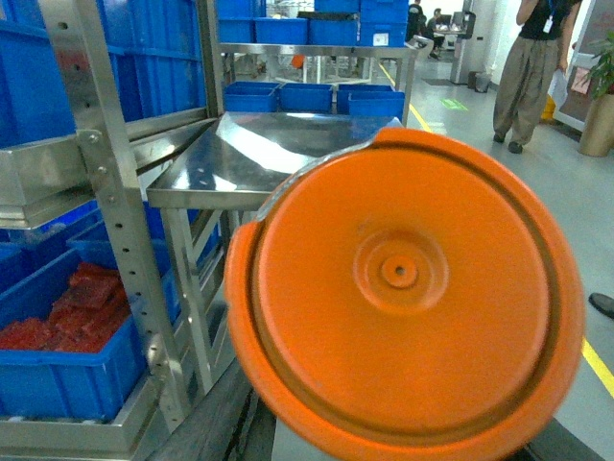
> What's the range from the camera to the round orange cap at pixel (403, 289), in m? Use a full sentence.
The round orange cap at pixel (403, 289) has a depth from the camera of 0.067 meters.
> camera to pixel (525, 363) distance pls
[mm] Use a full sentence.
From the lens, pixel (525, 363) is about 65 millimeters away.
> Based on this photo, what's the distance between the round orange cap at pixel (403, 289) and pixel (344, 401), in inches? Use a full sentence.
A string stretched from the round orange cap at pixel (403, 289) to pixel (344, 401) would measure 0.8 inches.
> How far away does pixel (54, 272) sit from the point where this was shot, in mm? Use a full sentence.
Along the camera's viewing axis, pixel (54, 272) is 1040 millimeters out.
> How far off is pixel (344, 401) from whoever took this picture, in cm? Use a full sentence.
The depth of pixel (344, 401) is 6.4 centimeters.
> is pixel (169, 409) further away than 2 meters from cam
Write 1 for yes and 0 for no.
0
